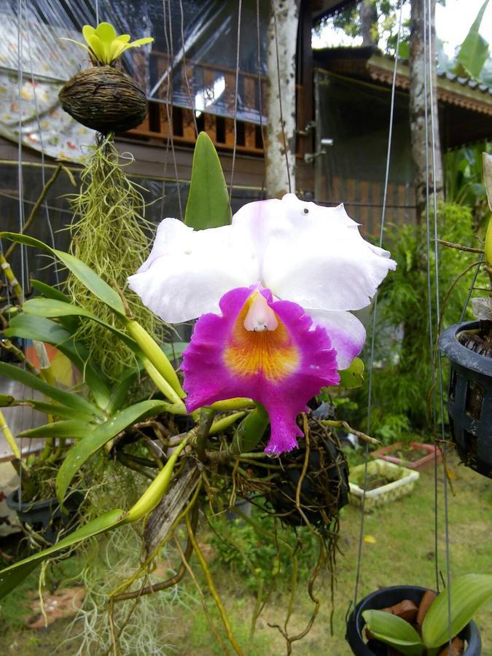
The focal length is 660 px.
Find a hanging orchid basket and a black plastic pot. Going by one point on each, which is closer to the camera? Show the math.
Hanging orchid basket: at (105, 84), depth ≈ 85.7 cm
Black plastic pot: at (45, 513), depth ≈ 118.7 cm
Depths: 85.7 < 118.7
Closer: hanging orchid basket
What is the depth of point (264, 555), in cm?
158.4
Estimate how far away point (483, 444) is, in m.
0.770
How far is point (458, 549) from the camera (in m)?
1.701
